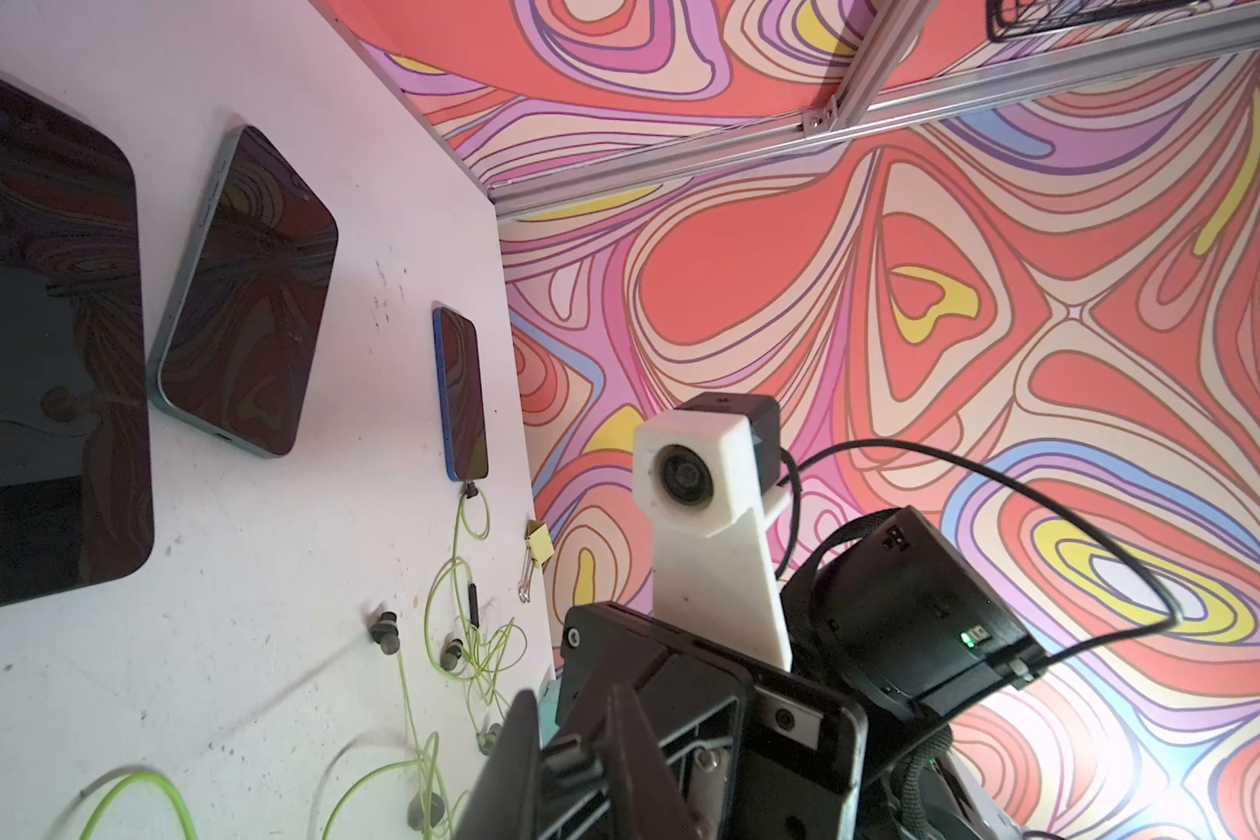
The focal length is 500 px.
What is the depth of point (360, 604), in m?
0.300
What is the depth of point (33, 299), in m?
0.155
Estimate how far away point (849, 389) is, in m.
0.635
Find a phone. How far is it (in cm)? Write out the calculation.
Position in the image: (229, 372)
Opposite edges: (182, 267), (322, 312)
Apparent size = √((322 - 182)² + (312 - 267)²) = 147 px
Real size ≈ 7.2 cm
Depth = focal length · real size / apparent size = 500 · 7.2 / 147 = 24.5 cm
